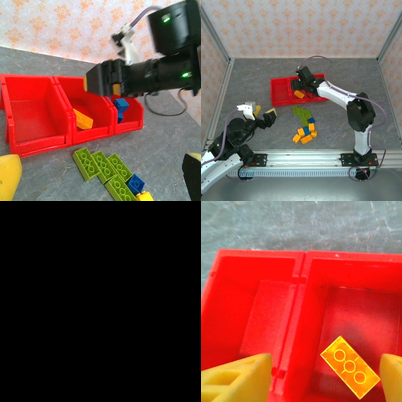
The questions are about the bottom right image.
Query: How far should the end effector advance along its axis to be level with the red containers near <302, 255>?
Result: 10.9 cm.
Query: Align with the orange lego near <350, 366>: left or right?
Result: Right.
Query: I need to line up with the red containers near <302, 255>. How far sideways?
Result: Left 2.6 cm.
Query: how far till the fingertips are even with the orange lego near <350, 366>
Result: 6.2 cm.
